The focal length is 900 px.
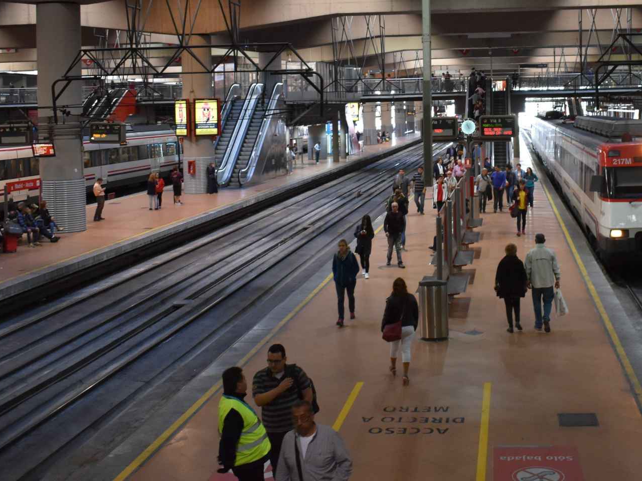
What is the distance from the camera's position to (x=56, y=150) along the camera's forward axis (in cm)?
2903

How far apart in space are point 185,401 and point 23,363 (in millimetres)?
4468

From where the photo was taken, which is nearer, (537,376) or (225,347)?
(537,376)

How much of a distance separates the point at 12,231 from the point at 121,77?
4447cm

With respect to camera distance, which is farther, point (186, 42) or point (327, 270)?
point (186, 42)

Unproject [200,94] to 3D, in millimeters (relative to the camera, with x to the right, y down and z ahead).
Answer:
(-5434, -6613, 40814)

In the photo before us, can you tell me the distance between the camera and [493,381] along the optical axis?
12.0 meters

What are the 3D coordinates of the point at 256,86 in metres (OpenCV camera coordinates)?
(-3.54, -8.44, 49.54)

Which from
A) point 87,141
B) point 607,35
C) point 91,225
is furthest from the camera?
point 607,35

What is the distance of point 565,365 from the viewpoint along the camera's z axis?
12.7 meters

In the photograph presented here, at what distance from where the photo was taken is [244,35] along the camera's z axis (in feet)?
159

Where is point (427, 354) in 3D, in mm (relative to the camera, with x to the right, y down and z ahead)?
(1598, 1711, 13548)

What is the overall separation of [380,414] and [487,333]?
14.2ft

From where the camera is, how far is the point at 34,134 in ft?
130

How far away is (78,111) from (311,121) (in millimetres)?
28720

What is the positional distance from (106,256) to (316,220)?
35.4ft

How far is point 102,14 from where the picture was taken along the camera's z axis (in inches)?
1461

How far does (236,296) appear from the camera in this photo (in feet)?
66.7

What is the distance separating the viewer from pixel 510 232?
26344mm

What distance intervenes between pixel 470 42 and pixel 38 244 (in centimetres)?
4409

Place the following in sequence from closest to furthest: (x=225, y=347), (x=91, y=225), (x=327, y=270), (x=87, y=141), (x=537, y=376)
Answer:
1. (x=537, y=376)
2. (x=225, y=347)
3. (x=327, y=270)
4. (x=91, y=225)
5. (x=87, y=141)

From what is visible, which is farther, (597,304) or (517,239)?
(517,239)

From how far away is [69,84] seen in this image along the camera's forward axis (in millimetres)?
28878
